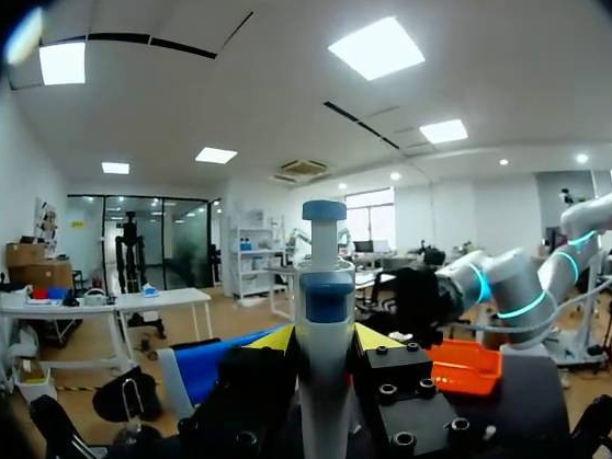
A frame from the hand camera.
camera range to the pipette at pixel (325, 295): 0.09 m.
front-most of the spot at (367, 90), the spot at (242, 178): The spot at (367, 90).
lens-to-spot at (219, 159) distance: 3.72 m.
the spot at (349, 110) depth (from camera): 2.39 m.
measured depth of the spot at (425, 236): 4.94 m.
